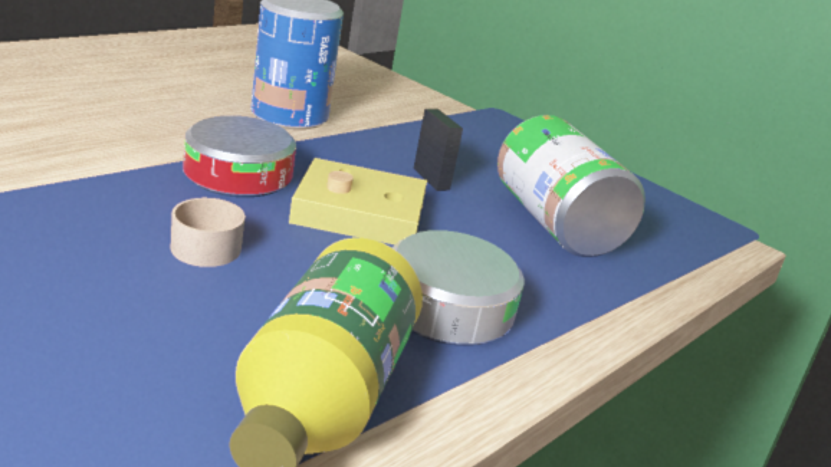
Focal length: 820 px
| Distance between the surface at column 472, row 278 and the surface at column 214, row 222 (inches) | 7 |
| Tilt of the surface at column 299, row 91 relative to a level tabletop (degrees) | 90 |
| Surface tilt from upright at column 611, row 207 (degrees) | 0 |
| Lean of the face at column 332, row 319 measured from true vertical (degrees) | 81 |
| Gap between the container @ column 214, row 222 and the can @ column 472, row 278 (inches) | 4 |
